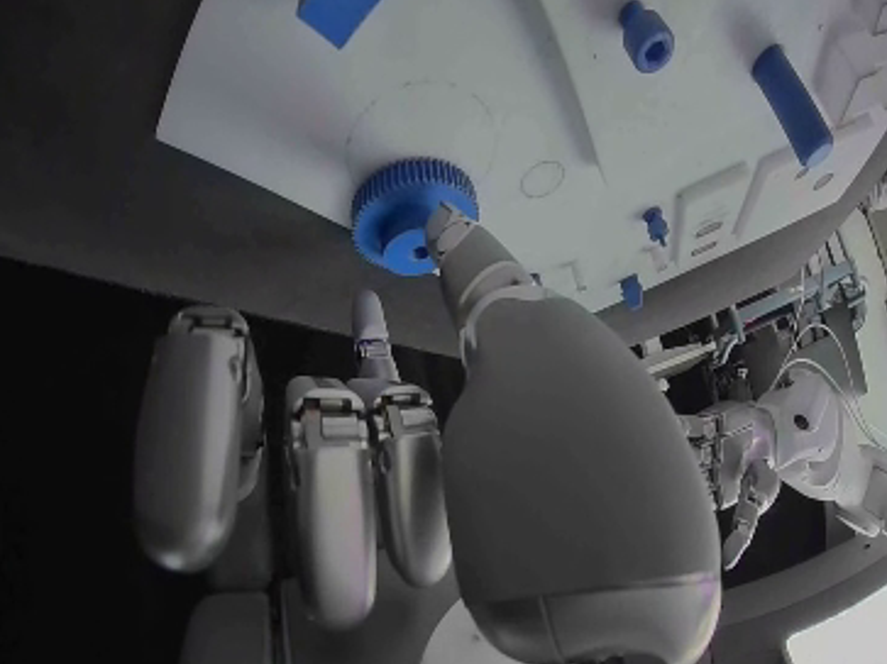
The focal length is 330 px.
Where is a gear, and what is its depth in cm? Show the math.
Position in the image: (411, 211)
Edges: (368, 260), (451, 164)
Apparent size = √((451 − 368)² + (260 − 164)²) = 127 px
Actual size ≈ 5.1 cm
Depth = focal length × actual size / apparent size = 330 × 5.1 / 127 = 13.3 cm
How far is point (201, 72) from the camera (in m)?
0.07
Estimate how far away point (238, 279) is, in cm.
16.9
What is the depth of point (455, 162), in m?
0.13
